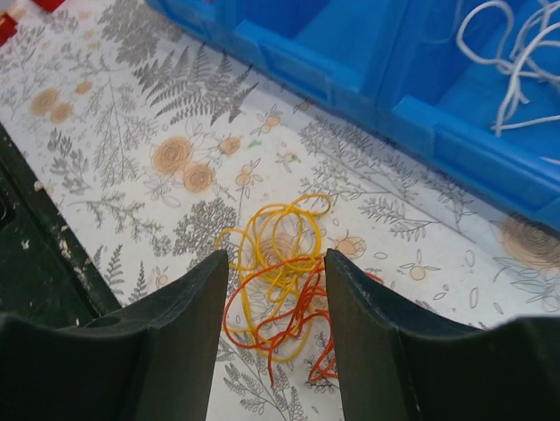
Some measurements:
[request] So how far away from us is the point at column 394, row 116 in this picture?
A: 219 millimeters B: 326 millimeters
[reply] A
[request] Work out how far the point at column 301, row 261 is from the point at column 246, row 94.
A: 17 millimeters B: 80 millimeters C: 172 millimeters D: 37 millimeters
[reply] C
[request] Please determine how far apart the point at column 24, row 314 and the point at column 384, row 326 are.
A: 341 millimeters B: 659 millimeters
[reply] A
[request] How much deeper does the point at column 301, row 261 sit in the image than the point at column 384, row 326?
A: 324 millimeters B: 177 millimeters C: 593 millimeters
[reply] B
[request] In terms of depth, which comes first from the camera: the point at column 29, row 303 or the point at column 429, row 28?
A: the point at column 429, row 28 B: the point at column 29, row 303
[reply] A
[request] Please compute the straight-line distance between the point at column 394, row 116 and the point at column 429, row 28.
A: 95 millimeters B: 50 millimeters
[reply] B
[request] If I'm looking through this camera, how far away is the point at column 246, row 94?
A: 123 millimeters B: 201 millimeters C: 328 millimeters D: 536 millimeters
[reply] C
